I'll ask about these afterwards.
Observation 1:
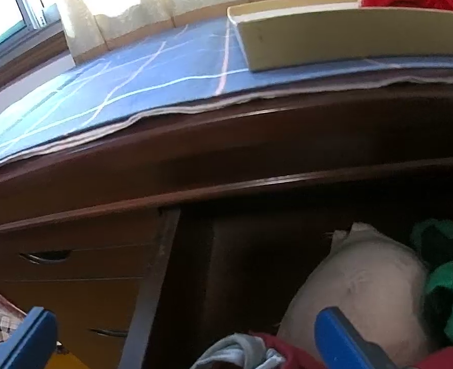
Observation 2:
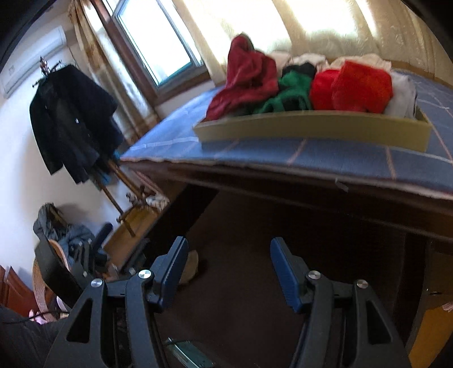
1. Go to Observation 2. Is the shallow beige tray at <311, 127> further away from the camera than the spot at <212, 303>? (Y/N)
N.
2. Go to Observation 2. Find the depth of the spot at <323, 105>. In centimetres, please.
15.2cm.
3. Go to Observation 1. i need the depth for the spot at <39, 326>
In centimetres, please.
7.9cm.
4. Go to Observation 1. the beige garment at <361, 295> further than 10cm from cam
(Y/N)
Y.
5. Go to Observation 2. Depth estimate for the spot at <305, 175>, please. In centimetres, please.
13.5cm.
